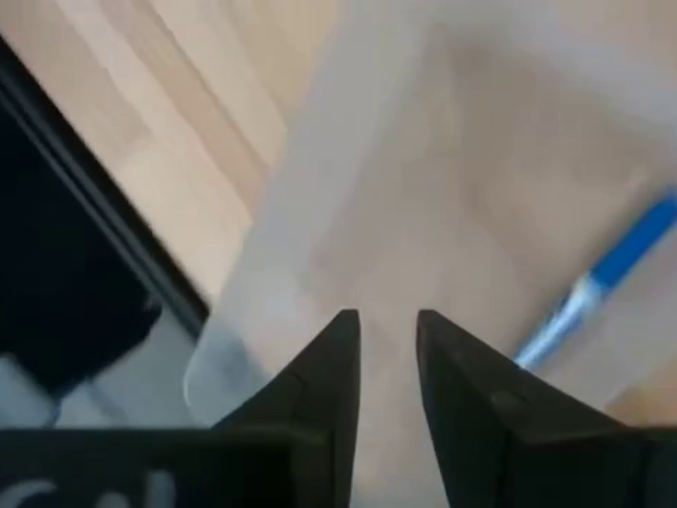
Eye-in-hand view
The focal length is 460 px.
[request] Less than 30 centimeters between the lens and the blue marker near <604, 280>?
[reply] Yes.
[request] camera to the spot at pixel <466, 306> distance pls
[reply] 22.2 centimeters.
[request] which is deeper the spot at pixel <389, 398> or the spot at pixel <213, 330>
[reply] The spot at pixel <213, 330>.
[request] The spot at pixel <483, 480> and the spot at pixel <665, 161>: which one is nearer to the camera?
[reply] The spot at pixel <483, 480>.
[request] how about the spot at pixel <531, 24>, is it farther than 10 centimeters from the camera
[reply] Yes.
[request] Estimate how far from the lens the spot at pixel <158, 164> is.
[reply] 26.3 centimeters.
